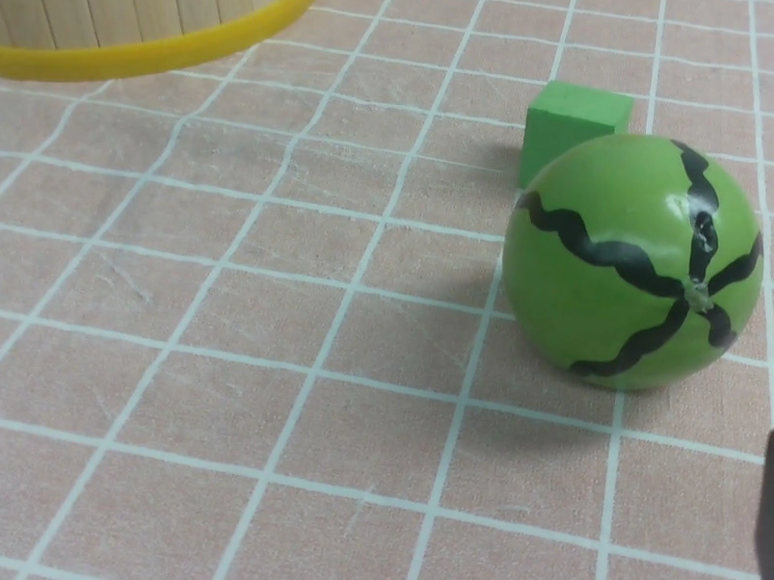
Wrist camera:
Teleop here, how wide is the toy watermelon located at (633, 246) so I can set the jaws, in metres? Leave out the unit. 0.072
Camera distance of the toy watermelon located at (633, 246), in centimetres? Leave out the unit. 23.1
